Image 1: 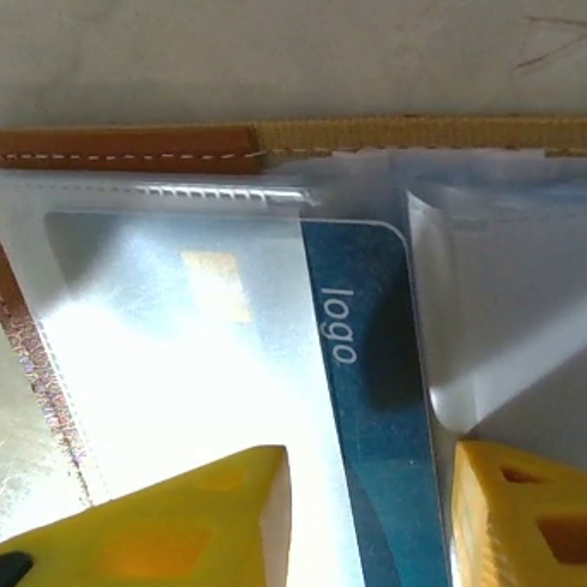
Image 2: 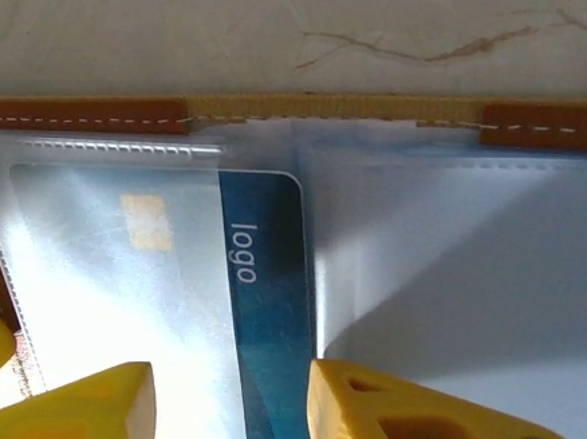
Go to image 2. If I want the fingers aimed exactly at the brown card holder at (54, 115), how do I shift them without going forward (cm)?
left by 3.1, up by 4.4
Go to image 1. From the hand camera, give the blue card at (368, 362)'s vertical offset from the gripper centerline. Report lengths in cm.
up by 1.7
